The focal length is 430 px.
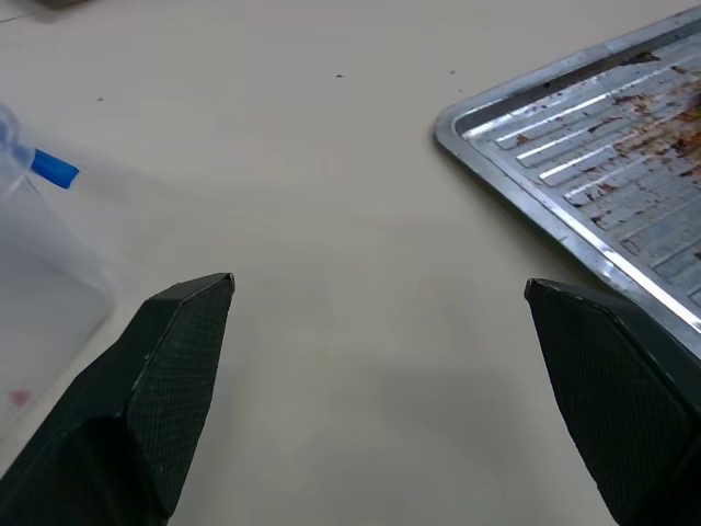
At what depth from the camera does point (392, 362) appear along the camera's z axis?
112 mm

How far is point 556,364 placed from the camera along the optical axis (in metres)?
0.086

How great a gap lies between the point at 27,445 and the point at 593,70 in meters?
0.232

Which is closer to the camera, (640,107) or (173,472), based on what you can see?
(173,472)

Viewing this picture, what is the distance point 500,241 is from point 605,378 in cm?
7.7

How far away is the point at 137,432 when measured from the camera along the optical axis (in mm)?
59

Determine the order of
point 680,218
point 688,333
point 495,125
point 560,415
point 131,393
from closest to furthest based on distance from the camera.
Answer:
point 131,393 → point 560,415 → point 688,333 → point 680,218 → point 495,125

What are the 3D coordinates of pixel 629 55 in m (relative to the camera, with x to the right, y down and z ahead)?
(0.131, -0.097, 0.198)

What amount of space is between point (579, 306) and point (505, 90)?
0.429 feet

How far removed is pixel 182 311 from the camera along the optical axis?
2.89 inches

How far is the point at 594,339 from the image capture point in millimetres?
74

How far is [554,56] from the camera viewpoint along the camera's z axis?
196 mm

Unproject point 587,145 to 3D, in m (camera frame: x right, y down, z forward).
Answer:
(0.094, -0.047, 0.168)

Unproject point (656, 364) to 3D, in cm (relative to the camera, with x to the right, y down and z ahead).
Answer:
(4.5, 1.5, 6.2)

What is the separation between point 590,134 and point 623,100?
0.099 feet

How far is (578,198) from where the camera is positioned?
15.0 centimetres

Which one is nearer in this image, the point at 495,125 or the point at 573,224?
the point at 573,224

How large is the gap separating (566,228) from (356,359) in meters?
0.086

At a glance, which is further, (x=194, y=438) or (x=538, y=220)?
(x=538, y=220)

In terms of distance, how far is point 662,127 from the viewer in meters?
0.173

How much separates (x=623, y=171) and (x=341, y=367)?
5.13 inches

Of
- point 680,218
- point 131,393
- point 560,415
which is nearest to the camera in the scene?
point 131,393

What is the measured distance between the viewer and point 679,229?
139 millimetres
